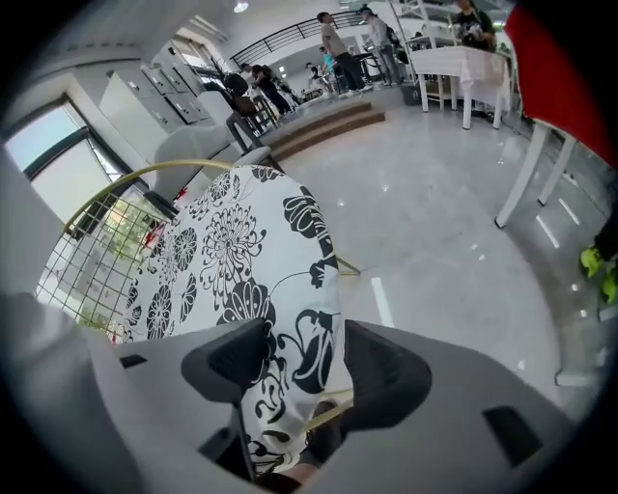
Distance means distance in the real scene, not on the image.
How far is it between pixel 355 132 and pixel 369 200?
1.17m

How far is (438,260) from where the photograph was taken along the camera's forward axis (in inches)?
16.39

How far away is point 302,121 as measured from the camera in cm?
169.8

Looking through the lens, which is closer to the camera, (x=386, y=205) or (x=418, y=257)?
(x=418, y=257)

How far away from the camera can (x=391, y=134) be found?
0.99m

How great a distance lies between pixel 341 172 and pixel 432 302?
94.4cm

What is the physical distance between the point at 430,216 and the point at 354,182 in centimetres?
48.0

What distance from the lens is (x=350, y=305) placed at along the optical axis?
48.7 centimetres

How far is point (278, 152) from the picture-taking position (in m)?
1.56

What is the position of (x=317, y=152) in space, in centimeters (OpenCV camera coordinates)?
(11.1, -100.0, 132.3)

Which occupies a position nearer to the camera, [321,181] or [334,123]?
[321,181]

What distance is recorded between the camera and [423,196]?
57.2 centimetres

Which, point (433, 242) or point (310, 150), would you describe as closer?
point (433, 242)

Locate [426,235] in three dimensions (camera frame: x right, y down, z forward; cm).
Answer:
(47.4, -6.0, 48.2)

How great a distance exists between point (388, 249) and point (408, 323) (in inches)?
11.02

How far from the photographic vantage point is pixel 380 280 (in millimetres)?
484

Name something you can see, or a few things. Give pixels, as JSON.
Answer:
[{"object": "cushion", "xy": [231, 250]}]

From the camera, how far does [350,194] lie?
0.79 meters
